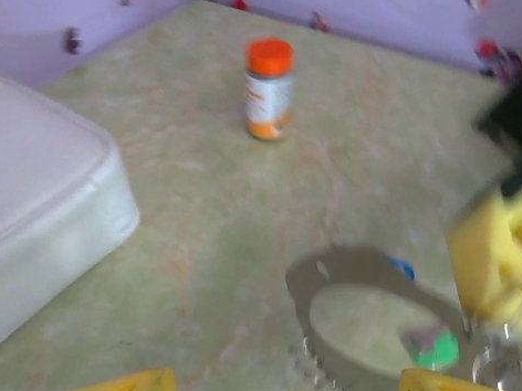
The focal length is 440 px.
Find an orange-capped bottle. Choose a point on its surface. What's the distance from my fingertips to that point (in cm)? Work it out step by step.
Where the fingertips would meet: pixel (285, 362), depth ≈ 9.5 cm
Orange-capped bottle: pixel (270, 55), depth ≈ 46.6 cm
Forward = object depth − fingertip depth = 46.6 − 9.5 = 37.1 cm
Right of the fingertips ≈ -1.2 cm
Down from the fingertips ≈ -21.4 cm
Straight-line distance = √(forward² + right² + down²) = √(37.1² + (-1.2)² + (-21.4)²) = 42.8 cm
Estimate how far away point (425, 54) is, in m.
0.738
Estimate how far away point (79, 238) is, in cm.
37.3
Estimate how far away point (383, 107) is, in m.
0.598
